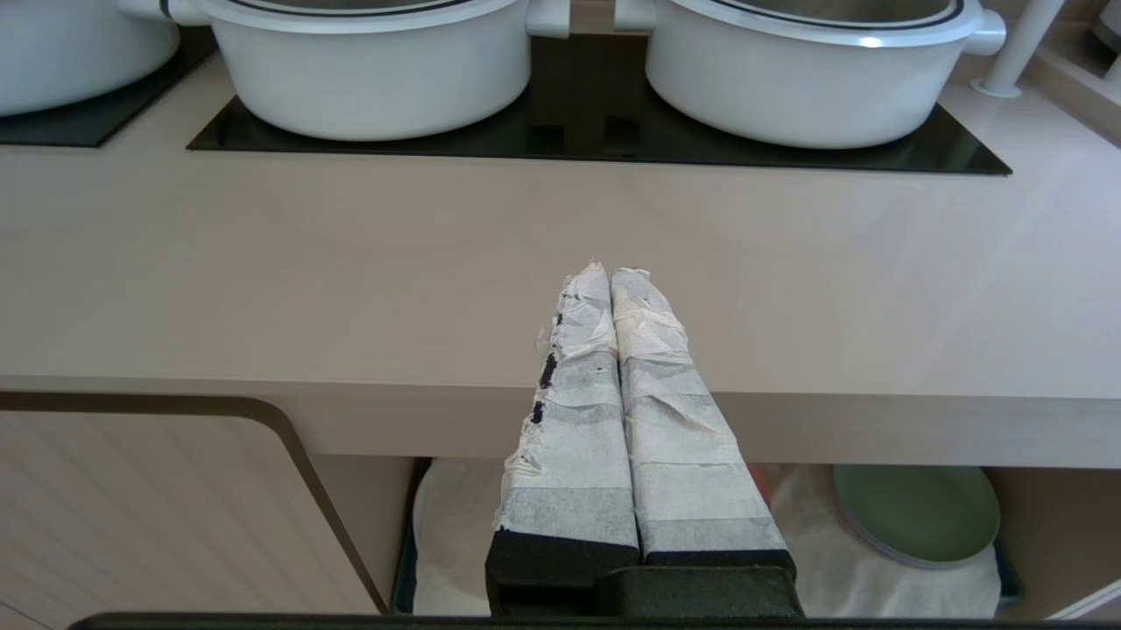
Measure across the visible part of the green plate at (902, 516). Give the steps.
Physical size ≈ 19.2 cm
Edges: (846, 515), (999, 518)
Apparent size = √((999 − 846)² + (518 − 515)²) = 153 px
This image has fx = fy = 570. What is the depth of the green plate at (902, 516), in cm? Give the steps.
Distance from the camera = focal length × physical size / apparent size = 570 × 19.2 / 153 = 71.5 cm
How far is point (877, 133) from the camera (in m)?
0.56
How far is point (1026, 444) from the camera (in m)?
0.41
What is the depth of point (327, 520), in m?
0.48
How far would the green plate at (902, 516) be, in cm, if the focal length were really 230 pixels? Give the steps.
Distance from the camera = focal length × physical size / apparent size = 230 × 19.2 / 153 = 28.9 cm
